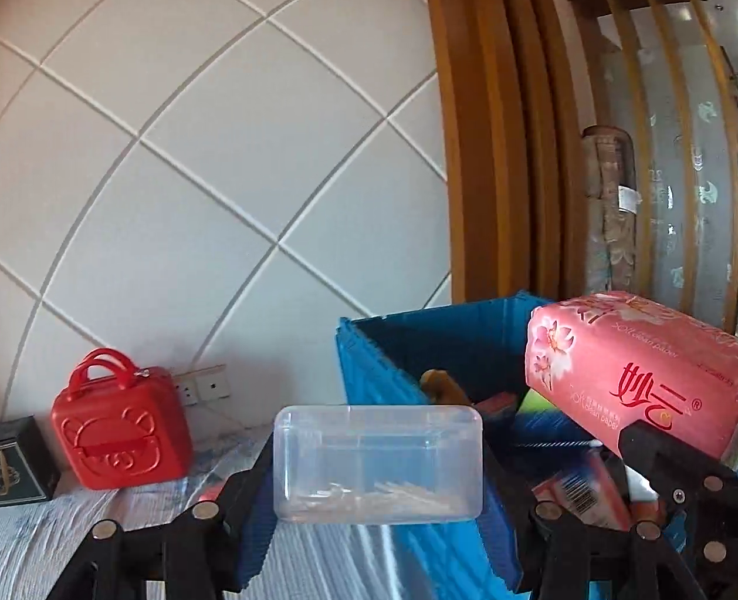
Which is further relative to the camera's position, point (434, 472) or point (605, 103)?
point (605, 103)

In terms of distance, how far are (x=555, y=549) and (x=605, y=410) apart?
83 millimetres

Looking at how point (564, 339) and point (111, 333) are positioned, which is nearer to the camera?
point (564, 339)

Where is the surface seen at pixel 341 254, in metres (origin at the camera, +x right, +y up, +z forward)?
(-0.065, 0.110, 0.863)

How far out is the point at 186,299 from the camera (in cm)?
73.1

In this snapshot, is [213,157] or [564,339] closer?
[564,339]

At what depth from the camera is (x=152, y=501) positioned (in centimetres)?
54.6

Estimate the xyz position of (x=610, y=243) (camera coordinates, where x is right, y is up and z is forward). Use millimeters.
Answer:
(872, 233, 1088)

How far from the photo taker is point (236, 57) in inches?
26.22

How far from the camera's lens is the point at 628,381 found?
10.8 centimetres

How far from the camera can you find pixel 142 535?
62mm

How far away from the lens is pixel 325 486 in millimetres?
88

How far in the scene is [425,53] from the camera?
0.845 m

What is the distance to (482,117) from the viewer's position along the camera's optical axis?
2.691 ft

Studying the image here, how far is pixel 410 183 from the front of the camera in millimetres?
901

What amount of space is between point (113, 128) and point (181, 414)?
654 mm

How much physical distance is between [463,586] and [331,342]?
69.4 cm

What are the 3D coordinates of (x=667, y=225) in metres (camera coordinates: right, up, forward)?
(1.196, 0.354, 1.064)

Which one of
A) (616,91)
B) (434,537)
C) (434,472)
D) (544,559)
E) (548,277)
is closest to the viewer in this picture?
(544,559)

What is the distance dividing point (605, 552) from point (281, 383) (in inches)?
33.72

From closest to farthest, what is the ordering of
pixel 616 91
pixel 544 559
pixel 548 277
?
pixel 544 559 < pixel 548 277 < pixel 616 91

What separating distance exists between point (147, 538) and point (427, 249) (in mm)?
937

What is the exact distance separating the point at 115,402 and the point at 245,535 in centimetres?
66.0
